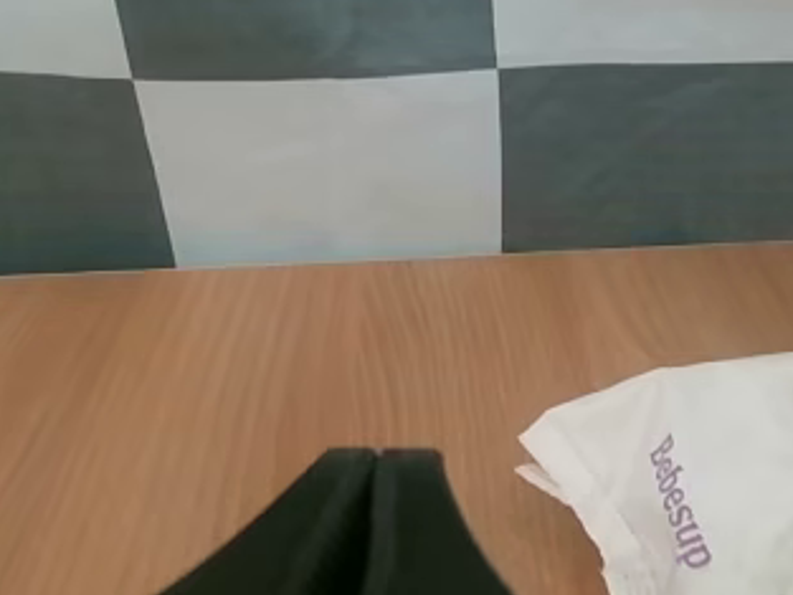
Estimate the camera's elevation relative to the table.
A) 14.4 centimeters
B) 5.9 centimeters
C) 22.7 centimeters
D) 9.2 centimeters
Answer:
C
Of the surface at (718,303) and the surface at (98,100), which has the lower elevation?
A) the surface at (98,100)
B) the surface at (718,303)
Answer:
B
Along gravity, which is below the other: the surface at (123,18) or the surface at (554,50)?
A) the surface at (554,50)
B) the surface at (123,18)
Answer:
A
